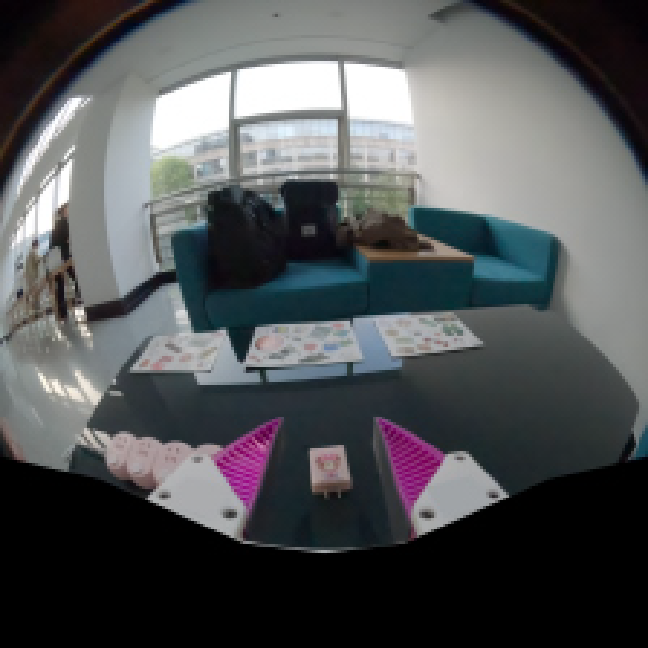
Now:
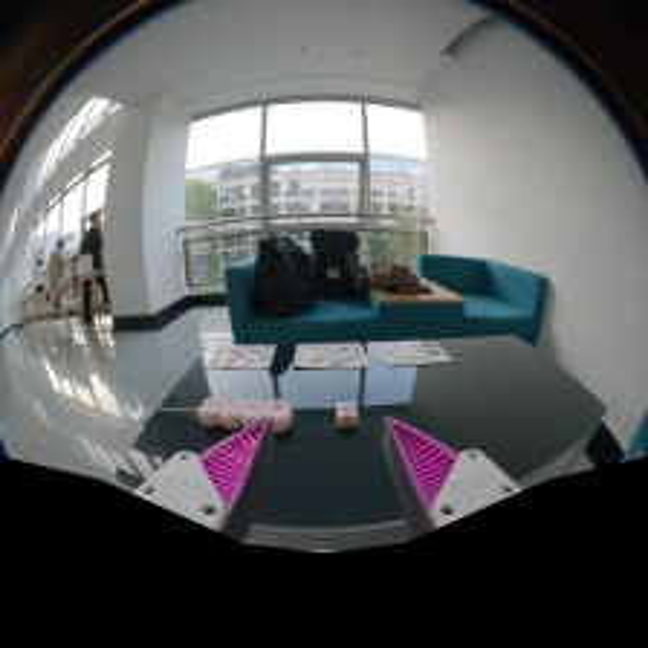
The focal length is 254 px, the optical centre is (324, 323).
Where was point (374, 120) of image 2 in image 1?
[353, 78]
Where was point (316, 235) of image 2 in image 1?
[287, 187]
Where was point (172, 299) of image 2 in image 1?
[141, 279]
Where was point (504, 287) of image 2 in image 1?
[510, 247]
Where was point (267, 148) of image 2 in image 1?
[236, 111]
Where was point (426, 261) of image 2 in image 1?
[419, 217]
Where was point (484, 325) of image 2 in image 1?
[495, 289]
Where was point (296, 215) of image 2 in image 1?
[269, 176]
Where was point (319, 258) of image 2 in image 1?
[292, 214]
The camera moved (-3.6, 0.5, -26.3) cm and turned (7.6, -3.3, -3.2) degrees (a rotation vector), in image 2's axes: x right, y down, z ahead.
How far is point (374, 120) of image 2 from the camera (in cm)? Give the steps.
Match in image 1: (353, 78)
Lens distortion: too large to triangulate
Estimated depth: about 247.9 cm
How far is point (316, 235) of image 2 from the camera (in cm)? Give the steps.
Match in image 1: (287, 187)
Lens distortion: too large to triangulate
Estimated depth: about 153.4 cm
